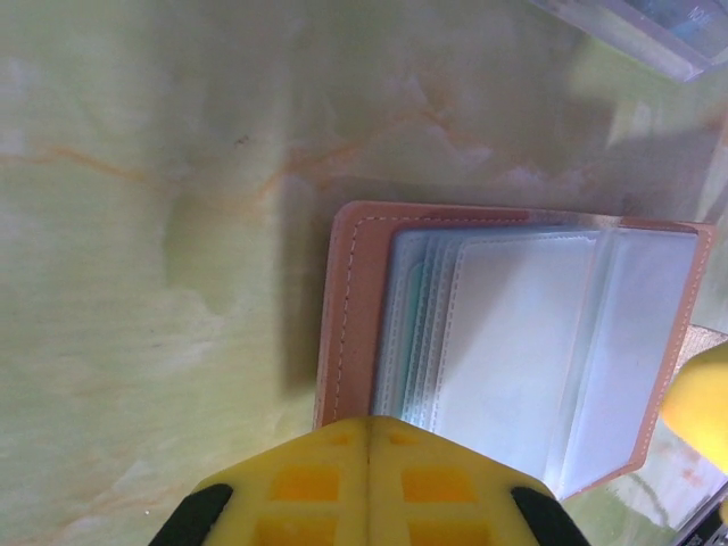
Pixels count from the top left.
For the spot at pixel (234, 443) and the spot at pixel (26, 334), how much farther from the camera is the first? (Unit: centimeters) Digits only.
2.5

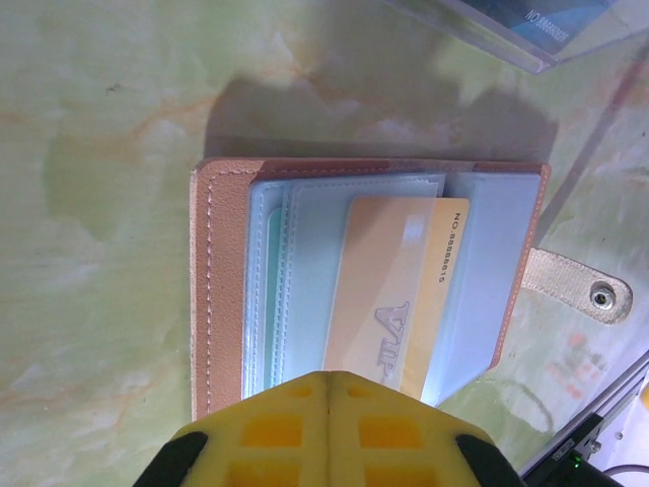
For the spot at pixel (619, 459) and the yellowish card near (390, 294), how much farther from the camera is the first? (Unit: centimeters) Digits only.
50.5

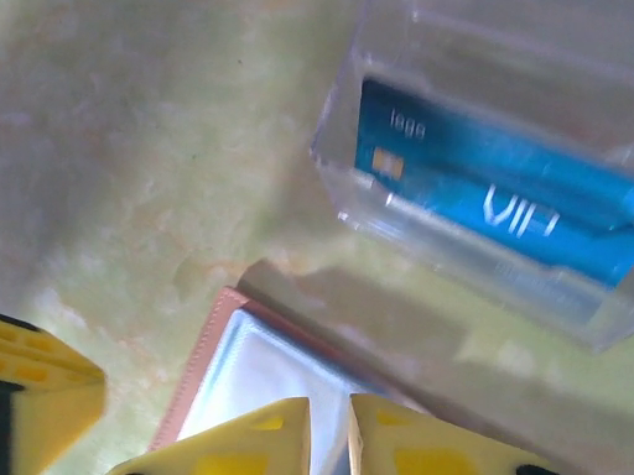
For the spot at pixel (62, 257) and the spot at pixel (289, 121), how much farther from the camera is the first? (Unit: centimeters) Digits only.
5.2

